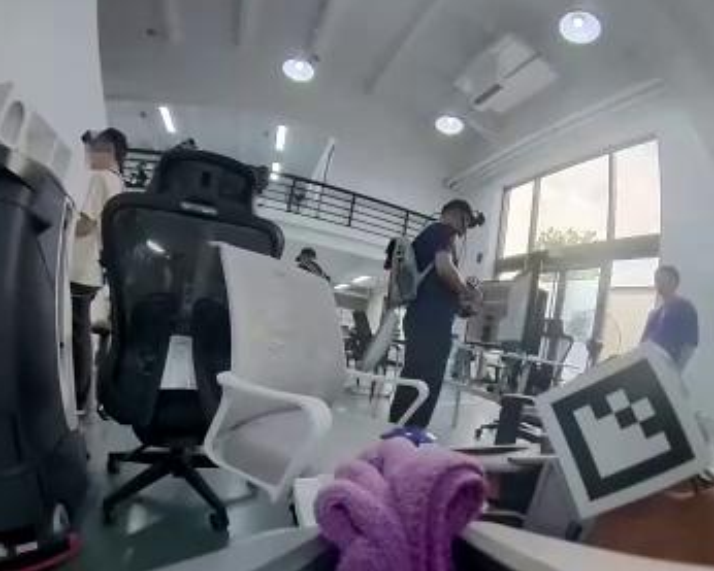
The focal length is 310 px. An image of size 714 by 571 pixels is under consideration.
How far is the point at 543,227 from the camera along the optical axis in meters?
5.232

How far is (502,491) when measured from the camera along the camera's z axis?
0.446 feet

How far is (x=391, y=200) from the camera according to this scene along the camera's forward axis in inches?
264.68

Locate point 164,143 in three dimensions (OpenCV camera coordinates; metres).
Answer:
(-3.784, -2.983, 5.838)

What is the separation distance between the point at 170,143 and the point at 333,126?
3.202m

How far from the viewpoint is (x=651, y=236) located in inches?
129.87

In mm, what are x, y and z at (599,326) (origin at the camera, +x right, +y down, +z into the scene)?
(3474, 413, 3741)

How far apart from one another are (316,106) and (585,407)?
7084mm

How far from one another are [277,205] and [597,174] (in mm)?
5598

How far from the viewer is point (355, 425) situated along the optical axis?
825mm

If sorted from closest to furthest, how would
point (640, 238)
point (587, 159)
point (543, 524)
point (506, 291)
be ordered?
point (543, 524) → point (506, 291) → point (640, 238) → point (587, 159)

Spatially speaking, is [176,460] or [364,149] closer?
[176,460]

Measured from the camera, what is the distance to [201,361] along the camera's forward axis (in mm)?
840

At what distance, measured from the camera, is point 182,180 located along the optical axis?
80.9cm

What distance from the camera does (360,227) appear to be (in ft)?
21.006

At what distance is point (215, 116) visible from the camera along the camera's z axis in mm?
5854

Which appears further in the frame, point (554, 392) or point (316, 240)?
point (316, 240)

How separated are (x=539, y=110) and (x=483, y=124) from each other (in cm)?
106.7

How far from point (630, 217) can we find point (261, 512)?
544.7 cm

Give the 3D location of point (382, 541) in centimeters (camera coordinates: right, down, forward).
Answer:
(0.6, 7.1, 6.8)

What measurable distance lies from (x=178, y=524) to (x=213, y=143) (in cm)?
678.5

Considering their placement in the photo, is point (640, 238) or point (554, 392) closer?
point (554, 392)

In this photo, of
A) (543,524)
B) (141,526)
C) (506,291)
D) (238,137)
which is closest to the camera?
(543,524)
